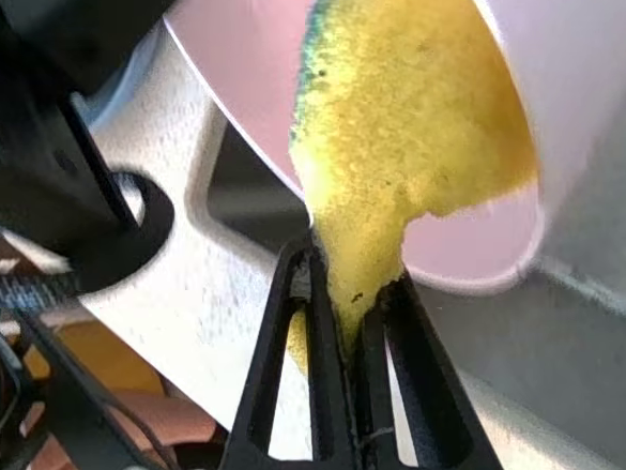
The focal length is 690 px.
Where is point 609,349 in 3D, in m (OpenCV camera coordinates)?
(0.162, 0.063, 0.385)

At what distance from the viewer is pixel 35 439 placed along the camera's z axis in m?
0.508

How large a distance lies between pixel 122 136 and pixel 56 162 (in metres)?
0.284

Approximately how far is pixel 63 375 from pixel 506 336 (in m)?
0.327

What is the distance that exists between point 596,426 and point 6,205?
261 millimetres

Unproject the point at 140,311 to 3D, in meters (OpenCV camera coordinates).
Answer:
(-0.108, 0.047, 0.419)

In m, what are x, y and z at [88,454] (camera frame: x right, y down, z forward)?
(-0.163, 0.157, 0.477)

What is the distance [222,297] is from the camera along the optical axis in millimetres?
377

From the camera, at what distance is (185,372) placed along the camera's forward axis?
39.8cm

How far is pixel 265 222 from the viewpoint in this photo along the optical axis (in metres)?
0.407

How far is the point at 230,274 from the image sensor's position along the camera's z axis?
14.66 inches

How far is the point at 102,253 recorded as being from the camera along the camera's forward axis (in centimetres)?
15.2

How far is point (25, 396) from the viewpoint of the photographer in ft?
1.664

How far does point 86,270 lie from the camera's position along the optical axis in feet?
0.498

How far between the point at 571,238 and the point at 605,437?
20.7 cm

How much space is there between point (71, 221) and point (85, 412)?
15.24 inches

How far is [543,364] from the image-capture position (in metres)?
0.343
